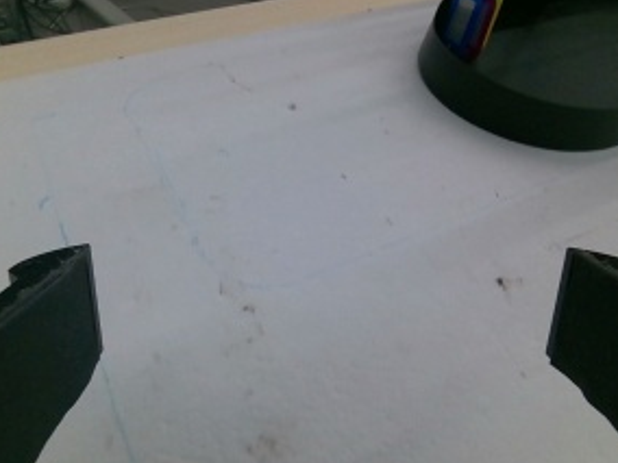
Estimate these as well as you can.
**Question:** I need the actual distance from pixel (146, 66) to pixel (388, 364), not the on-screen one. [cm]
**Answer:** 24.5 centimeters.

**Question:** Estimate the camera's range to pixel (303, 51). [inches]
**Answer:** 13.3 inches.

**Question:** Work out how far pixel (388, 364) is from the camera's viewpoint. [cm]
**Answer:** 18.9 centimeters.

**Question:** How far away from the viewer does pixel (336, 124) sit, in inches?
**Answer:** 11.2 inches.

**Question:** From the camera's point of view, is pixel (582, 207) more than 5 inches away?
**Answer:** Yep.

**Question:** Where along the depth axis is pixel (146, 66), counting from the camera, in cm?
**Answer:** 30.8 centimeters.

